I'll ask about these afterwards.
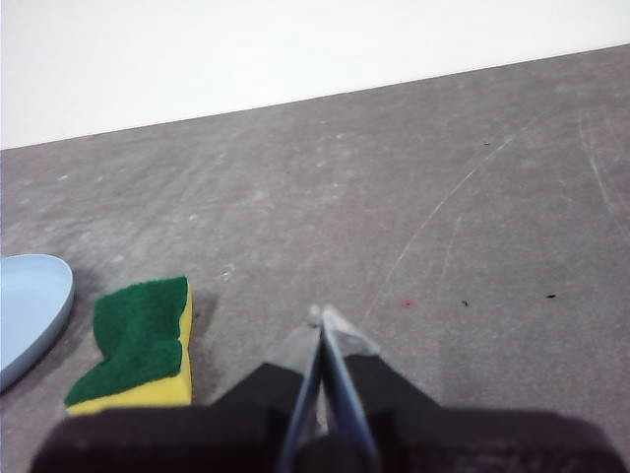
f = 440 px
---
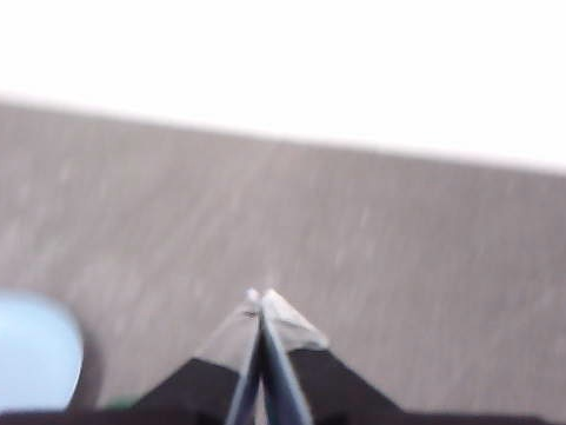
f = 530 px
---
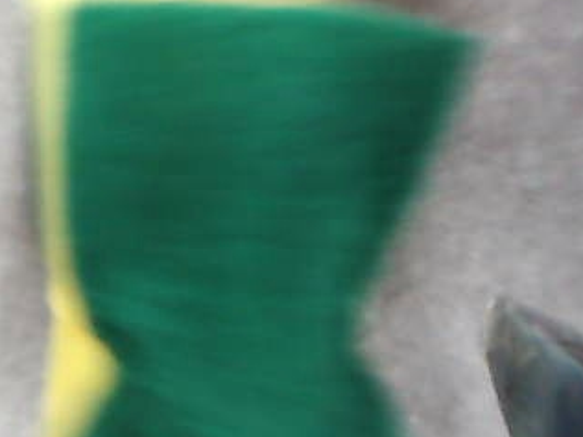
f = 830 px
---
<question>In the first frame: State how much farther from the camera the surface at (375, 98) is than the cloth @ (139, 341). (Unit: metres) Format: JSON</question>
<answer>{"estimate_m": 0.415}</answer>
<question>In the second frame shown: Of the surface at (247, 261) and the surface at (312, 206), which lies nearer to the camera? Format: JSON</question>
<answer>{"estimate": "surface at (247, 261)"}</answer>
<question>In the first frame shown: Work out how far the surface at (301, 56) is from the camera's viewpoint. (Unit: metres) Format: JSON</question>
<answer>{"estimate_m": 0.729}</answer>
